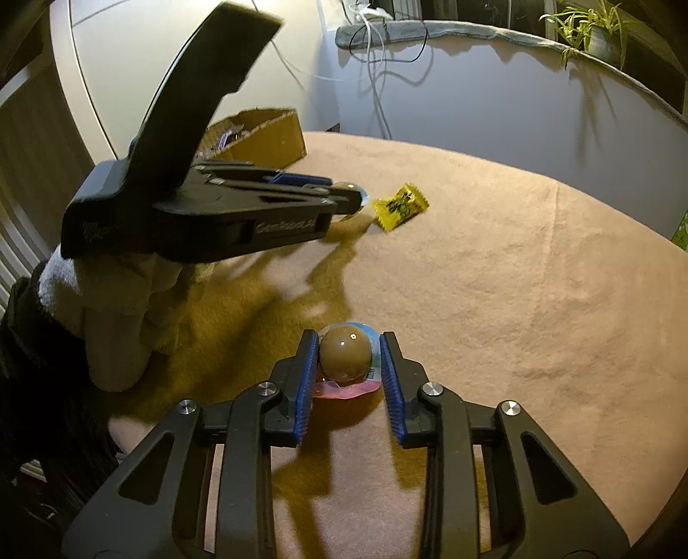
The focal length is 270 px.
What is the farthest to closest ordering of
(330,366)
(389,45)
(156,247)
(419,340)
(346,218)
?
(389,45), (346,218), (419,340), (330,366), (156,247)

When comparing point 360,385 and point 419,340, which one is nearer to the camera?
point 360,385

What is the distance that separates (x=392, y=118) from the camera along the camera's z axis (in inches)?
25.97

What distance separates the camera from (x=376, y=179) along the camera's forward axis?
252 mm

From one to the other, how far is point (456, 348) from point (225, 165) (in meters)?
0.181

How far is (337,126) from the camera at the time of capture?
0.761 metres

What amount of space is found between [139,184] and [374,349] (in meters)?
0.119

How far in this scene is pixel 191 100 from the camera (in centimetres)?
6.4

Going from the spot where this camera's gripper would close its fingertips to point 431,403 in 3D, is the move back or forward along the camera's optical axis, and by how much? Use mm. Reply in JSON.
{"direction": "back", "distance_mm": 57}

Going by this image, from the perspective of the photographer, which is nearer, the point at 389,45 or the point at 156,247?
the point at 156,247

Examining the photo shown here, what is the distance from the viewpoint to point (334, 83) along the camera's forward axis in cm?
65.8

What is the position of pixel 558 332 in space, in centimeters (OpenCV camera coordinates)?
(13.2, 3.7, 12.2)

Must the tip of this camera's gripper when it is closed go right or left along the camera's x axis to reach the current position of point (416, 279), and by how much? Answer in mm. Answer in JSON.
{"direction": "right", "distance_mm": 45}

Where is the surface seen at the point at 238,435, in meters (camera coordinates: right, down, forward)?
(-0.028, 0.043, 0.057)

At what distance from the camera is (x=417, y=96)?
1.870ft

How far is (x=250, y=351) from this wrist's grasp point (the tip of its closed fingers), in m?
0.065

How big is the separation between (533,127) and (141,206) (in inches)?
28.41

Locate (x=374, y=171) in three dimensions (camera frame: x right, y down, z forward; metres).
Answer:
(0.030, -0.104, 0.263)

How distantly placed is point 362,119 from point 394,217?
0.661 meters

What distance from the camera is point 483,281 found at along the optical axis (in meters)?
0.159

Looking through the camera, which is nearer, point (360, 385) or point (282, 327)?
point (360, 385)

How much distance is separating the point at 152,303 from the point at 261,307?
0.244ft

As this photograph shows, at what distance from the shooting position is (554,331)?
0.123 metres

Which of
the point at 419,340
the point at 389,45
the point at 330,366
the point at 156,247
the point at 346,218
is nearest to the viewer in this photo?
the point at 156,247

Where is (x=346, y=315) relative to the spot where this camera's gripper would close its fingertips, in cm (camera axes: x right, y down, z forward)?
(0.0, -1.0, 3.1)

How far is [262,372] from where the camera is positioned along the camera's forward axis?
0.463ft

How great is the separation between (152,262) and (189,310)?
3.87 inches
